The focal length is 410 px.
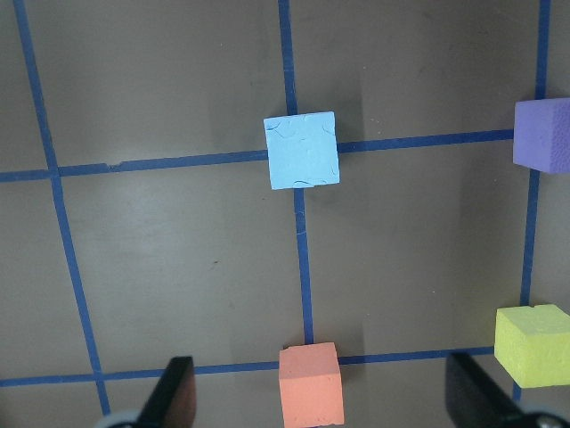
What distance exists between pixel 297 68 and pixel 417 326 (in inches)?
11.89

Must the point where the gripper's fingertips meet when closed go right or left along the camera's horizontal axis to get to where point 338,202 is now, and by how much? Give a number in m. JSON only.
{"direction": "right", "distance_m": 0.041}

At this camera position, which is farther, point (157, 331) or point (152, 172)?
point (157, 331)

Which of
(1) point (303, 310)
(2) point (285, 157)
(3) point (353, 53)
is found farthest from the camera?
(1) point (303, 310)

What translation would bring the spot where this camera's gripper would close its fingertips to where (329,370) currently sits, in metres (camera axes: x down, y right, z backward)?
(0.098, 0.031, -0.252)

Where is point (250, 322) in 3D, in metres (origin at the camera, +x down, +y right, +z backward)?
(0.120, -0.040, -0.459)

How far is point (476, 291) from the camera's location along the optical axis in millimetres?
447

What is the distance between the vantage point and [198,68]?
393 millimetres

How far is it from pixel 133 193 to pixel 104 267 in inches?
3.52

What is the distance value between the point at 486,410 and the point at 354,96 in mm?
330

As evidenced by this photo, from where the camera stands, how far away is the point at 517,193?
420 mm

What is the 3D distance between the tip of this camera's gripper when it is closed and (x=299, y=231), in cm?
27.5

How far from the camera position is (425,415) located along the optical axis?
0.487 metres

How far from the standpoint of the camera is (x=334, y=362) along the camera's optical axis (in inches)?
16.74

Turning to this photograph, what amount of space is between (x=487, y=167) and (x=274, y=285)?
9.81 inches

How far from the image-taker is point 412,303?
452 millimetres

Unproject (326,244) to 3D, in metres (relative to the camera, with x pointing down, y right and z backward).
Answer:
(0.032, 0.042, -0.435)

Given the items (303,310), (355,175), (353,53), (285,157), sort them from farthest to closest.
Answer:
(303,310) > (355,175) > (353,53) > (285,157)

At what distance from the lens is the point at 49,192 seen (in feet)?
1.391

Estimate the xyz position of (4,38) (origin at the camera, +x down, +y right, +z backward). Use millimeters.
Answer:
(-165, -267, -388)

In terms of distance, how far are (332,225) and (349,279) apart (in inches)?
2.51

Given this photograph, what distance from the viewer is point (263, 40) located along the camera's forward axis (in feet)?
1.267

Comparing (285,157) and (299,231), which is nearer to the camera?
(285,157)

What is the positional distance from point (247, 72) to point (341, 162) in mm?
126

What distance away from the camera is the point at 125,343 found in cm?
46.7

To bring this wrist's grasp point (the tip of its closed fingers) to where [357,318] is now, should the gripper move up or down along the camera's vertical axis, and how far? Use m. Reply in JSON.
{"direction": "down", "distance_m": 0.058}

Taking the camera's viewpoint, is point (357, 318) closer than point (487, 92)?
No
